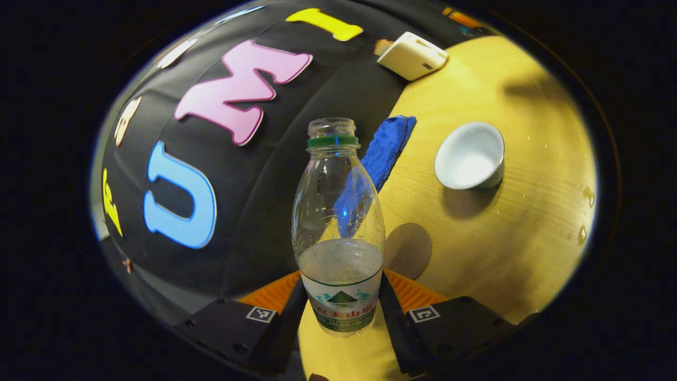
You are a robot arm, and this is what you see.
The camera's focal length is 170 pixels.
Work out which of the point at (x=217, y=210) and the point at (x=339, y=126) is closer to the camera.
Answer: That's the point at (x=339, y=126).
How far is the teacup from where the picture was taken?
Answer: 15.7 centimetres.
